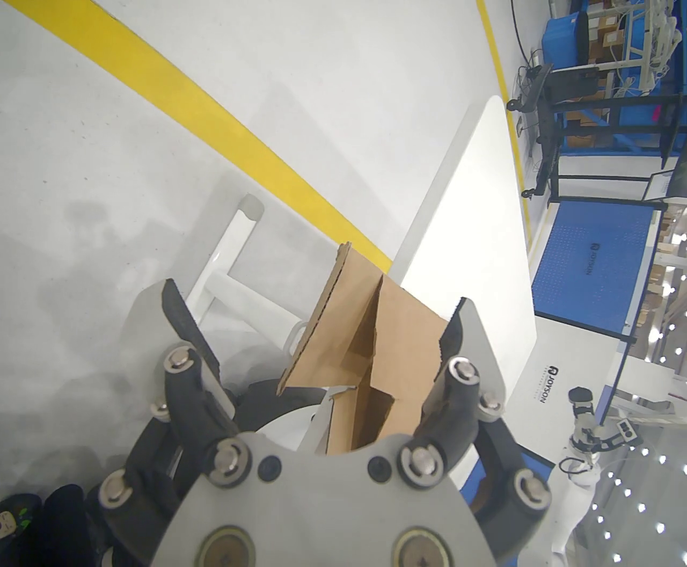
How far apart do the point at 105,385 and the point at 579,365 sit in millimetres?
3652

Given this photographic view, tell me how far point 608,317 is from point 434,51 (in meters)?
3.079

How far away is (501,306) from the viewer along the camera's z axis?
40.3 cm

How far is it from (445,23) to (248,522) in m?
1.674

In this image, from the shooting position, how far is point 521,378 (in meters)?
2.733

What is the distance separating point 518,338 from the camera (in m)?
0.627

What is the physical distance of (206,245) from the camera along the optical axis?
2.172 feet

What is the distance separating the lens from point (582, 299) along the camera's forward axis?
8.657ft

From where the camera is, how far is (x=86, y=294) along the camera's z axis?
0.522 m

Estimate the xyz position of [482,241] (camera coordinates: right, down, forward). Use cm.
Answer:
(16.0, -4.8, 26.1)

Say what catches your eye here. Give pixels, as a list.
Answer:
- carton (370, 343)

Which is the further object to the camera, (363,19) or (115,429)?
(363,19)

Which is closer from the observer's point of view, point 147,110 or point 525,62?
point 147,110

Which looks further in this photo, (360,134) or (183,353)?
(360,134)

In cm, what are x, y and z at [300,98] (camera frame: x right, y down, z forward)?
(-7.9, -55.1, 72.8)

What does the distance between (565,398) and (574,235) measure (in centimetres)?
187.3

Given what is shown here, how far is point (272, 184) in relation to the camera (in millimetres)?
740

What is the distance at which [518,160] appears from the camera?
81.08 inches
